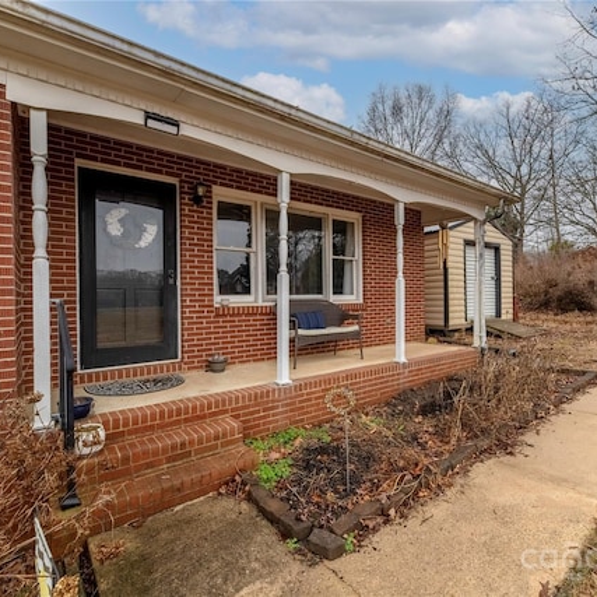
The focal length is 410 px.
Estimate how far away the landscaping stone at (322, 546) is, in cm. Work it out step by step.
Endpoints: (309, 534), (343, 554)
True span ≈ 22.4 cm
Span in the image = √((343 - 309)² + (554 - 534)²) = 39 px
Depth = focal length × true span / span in the image = 410 × 22.4 / 39 = 235.5 cm
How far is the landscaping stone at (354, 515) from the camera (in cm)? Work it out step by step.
Endpoints: (332, 532), (381, 502)
True span ≈ 35.6 cm
Span in the image = √((381 - 332)² + (532 - 502)²) = 57 px
Depth = focal length × true span / span in the image = 410 × 35.6 / 57 = 256.1 cm
